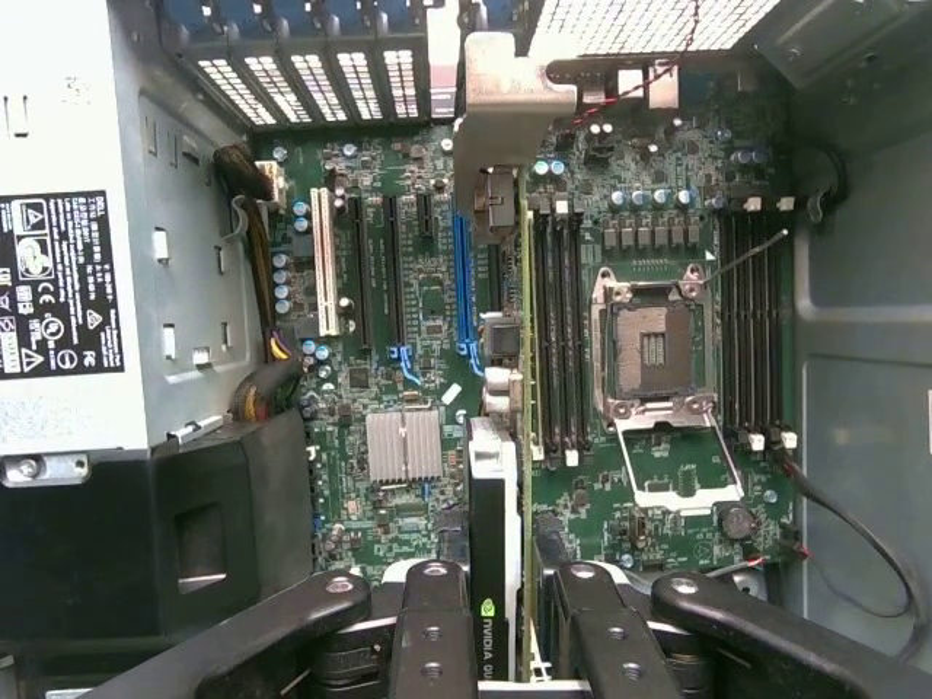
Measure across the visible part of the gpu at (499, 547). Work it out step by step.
Physical size ~ 1.1 cm
Opposite edges: (469, 548), (520, 547)
Size in pixels = sqrt((520 - 469)**2 + (548 - 547)**2) = 51 px
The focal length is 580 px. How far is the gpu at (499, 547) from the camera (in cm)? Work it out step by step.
Depth = focal length * physical size / size in pixels = 580 * 1.1 / 51 = 12.5 cm
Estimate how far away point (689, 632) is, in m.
0.093
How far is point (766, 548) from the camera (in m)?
0.369
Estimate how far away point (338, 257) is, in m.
0.346
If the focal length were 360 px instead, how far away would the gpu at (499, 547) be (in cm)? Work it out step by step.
Depth = focal length * physical size / size in pixels = 360 * 1.1 / 51 = 7.8 cm
